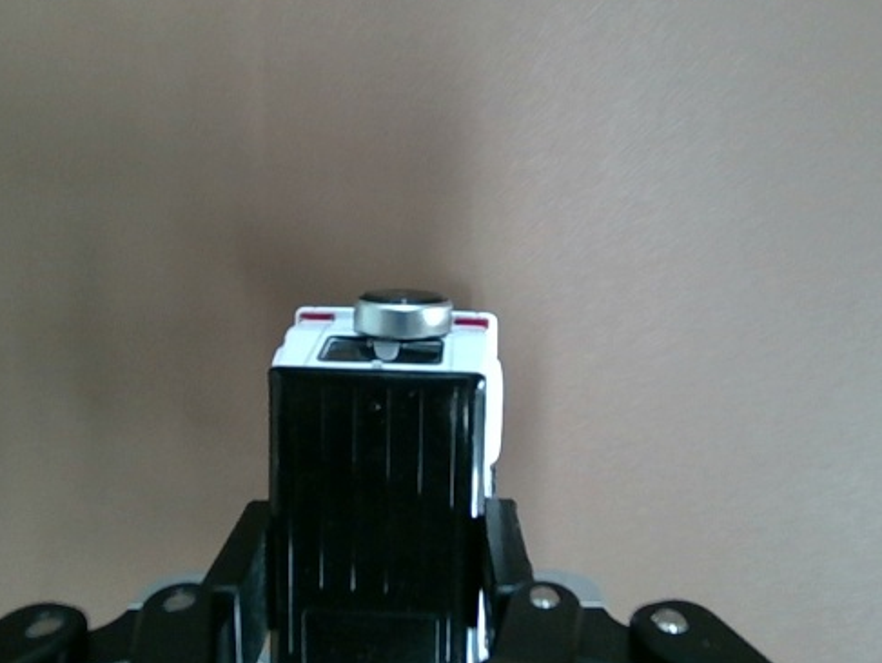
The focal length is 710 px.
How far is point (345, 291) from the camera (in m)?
0.192
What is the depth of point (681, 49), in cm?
17.9
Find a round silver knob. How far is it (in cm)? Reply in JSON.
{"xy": [403, 316], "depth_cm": 13.9}
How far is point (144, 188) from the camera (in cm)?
19.0
